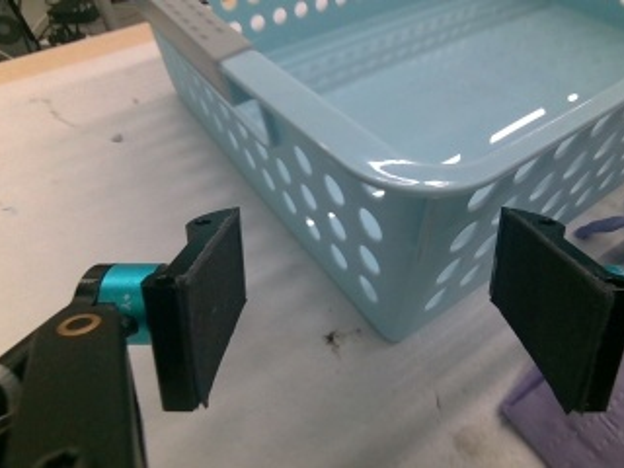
If I'm looking through this camera, how far away is the basket at 348,209 in cm? Roughly is fine.
11
What's the straight distance from the spot at 153,383 over to the spot at 574,192 in cm? Roughly is fine.
15
distance camera the spot at 123,61
Measure in cm. Roughly is fine.
27
